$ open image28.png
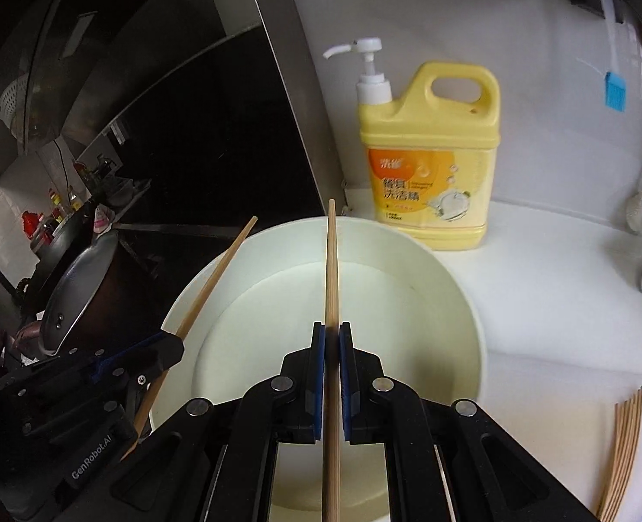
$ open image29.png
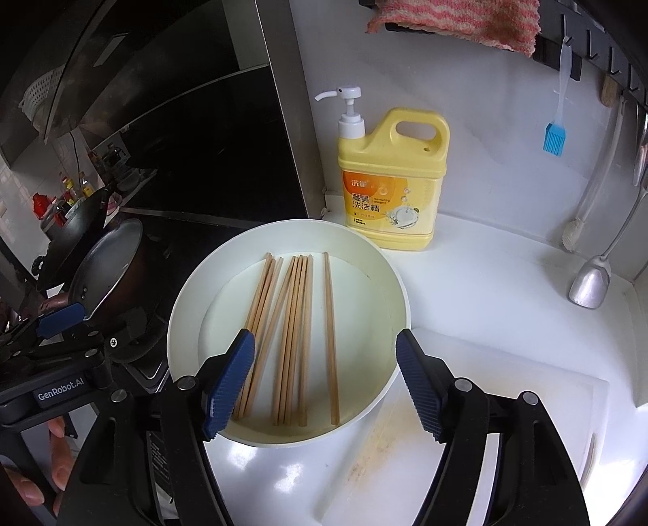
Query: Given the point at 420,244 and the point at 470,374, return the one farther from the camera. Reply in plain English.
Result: The farther one is the point at 420,244.
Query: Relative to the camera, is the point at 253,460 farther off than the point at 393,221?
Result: no
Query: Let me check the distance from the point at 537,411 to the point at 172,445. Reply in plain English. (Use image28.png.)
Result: Estimated: 10.2 in.
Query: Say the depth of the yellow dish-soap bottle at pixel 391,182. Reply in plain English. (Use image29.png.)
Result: Somewhere near 11.2 in.
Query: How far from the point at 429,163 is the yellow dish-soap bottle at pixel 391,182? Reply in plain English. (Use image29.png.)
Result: approx 2.1 in
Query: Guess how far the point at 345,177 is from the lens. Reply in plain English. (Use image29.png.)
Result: Around 12.1 in.
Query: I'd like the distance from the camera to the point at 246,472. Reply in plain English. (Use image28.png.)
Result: Looks like 1.7 in.
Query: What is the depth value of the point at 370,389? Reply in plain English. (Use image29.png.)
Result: The point at 370,389 sits about 9.8 in away.
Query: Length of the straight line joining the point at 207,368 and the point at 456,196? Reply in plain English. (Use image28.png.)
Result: Close to 12.5 in.
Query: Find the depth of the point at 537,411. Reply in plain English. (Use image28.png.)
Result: The point at 537,411 sits about 5.7 in away.
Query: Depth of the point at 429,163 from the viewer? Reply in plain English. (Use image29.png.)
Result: Close to 9.9 in.
